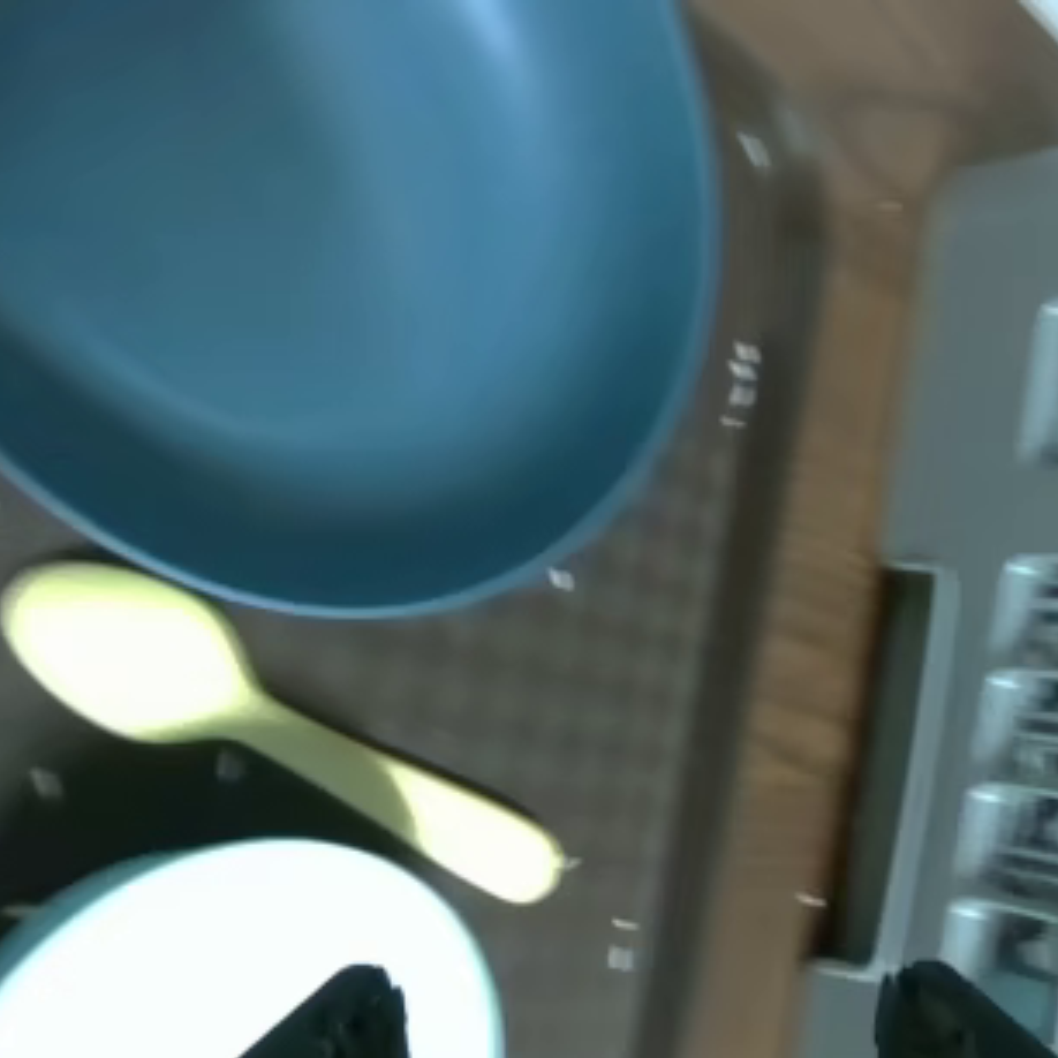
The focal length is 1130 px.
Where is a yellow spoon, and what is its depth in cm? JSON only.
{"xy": [122, 641], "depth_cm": 24.0}
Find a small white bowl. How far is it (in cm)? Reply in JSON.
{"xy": [178, 952], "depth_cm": 24.5}
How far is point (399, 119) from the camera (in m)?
0.286
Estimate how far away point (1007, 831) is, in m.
0.383
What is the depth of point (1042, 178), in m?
0.419
